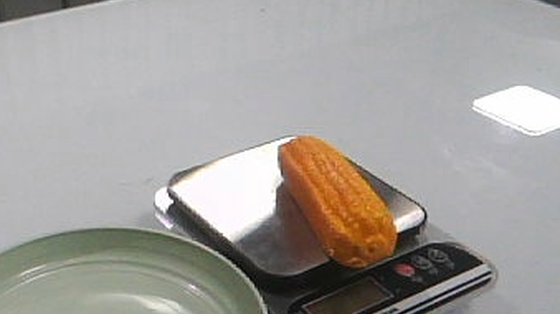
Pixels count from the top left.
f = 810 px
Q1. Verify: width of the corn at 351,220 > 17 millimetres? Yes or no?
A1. Yes.

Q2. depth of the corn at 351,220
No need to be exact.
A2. I'd estimate 18 inches.

